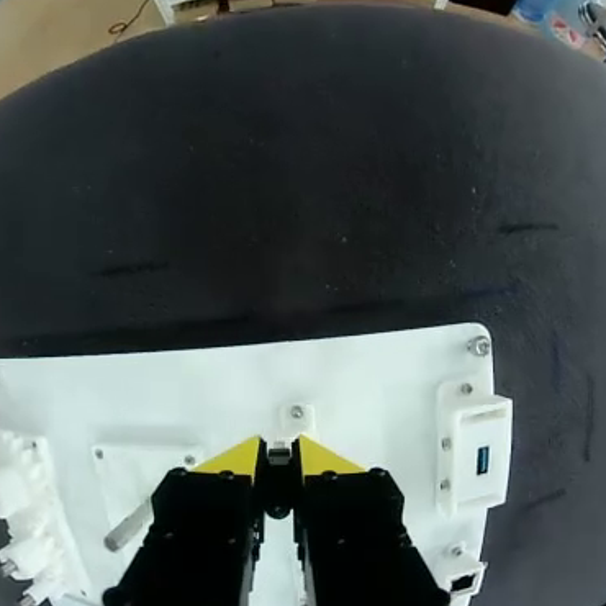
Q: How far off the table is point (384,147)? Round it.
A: 0 centimeters
